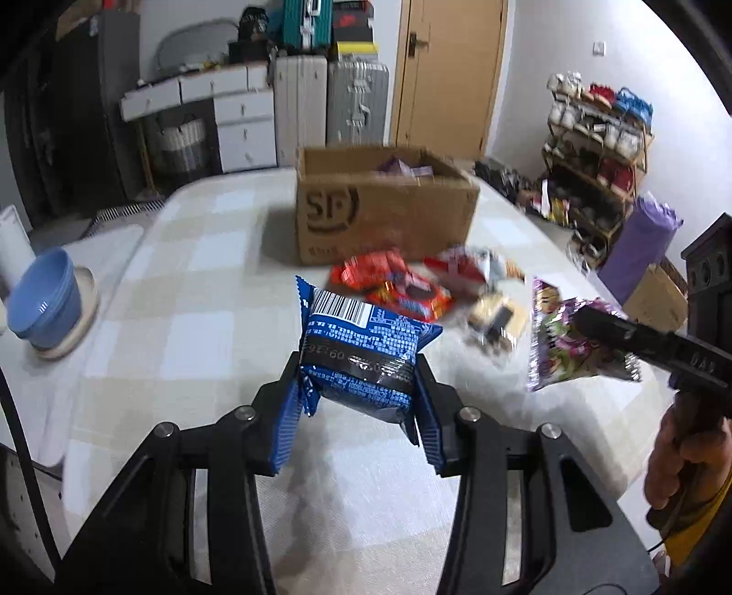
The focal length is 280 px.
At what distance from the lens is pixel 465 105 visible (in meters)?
2.267

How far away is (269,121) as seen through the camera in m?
1.532

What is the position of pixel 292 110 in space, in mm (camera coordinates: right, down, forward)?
(-463, -1180, 1515)

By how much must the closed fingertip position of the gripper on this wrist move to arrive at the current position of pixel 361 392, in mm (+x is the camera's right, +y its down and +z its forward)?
(0, 1, -37)

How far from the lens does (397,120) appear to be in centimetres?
229.1

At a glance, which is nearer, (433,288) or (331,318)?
(331,318)

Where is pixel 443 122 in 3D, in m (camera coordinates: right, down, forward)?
(0.804, -1.693, 2.382)

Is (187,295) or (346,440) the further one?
(187,295)

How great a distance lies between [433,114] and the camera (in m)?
2.301

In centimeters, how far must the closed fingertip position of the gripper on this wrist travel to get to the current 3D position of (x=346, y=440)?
9.5

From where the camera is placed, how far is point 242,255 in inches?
12.97

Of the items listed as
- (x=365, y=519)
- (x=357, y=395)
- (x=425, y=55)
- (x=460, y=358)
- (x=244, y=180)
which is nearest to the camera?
(x=357, y=395)

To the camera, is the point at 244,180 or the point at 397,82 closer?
the point at 244,180

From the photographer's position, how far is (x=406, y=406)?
0.294ft

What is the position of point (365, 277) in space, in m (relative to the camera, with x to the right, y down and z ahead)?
(0.002, -0.013, 0.263)

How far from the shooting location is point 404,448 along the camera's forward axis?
0.605 feet

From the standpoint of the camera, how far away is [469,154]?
2.695 metres

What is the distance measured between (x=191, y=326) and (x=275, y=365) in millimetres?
105

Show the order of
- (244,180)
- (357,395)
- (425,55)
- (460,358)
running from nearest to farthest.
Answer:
(357,395)
(460,358)
(244,180)
(425,55)

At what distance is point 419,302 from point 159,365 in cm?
25.7

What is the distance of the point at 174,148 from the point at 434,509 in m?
2.100

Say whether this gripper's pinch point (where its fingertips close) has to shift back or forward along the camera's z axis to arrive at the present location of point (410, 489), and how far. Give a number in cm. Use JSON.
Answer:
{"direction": "forward", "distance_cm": 3.0}

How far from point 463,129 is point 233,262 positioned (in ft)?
9.736

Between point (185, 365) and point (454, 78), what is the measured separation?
9.826ft

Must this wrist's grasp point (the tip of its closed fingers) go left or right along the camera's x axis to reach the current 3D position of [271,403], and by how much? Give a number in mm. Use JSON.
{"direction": "left", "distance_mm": 26}

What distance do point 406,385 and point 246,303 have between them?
0.747 feet
